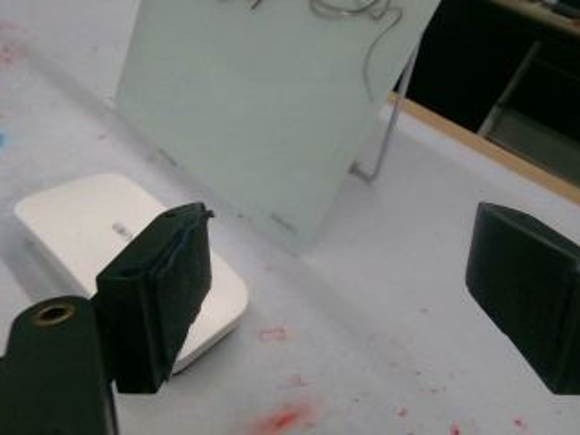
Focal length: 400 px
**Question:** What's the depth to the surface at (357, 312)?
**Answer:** Its depth is about 23.3 centimeters.

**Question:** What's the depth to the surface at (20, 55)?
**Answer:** Its depth is about 37.3 centimeters.

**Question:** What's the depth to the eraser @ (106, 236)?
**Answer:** Its depth is about 20.5 centimeters.

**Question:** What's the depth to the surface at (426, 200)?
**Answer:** Its depth is about 33.9 centimeters.

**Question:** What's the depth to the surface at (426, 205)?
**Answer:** Its depth is about 33.2 centimeters.

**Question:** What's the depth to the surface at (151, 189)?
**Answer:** Its depth is about 27.7 centimeters.

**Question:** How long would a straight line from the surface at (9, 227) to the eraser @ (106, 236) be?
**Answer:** Straight line: 6.8 centimeters.

